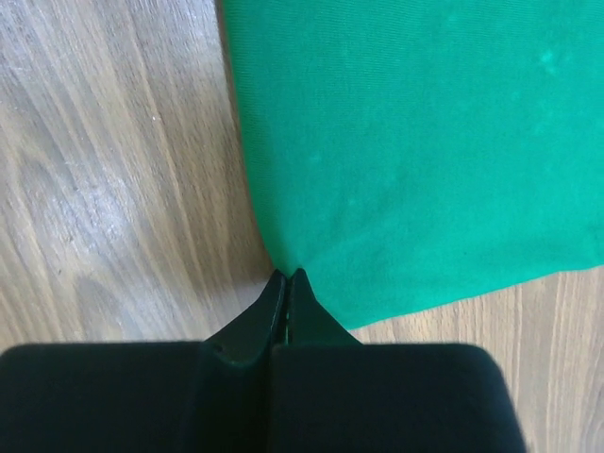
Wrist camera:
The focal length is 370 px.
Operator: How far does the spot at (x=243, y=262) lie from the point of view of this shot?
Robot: 15.1 centimetres
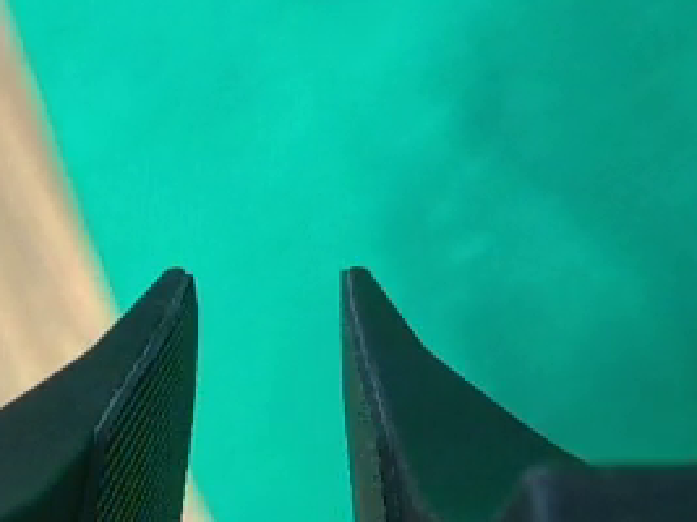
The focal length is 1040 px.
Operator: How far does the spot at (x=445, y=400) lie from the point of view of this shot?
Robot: 9.8 centimetres
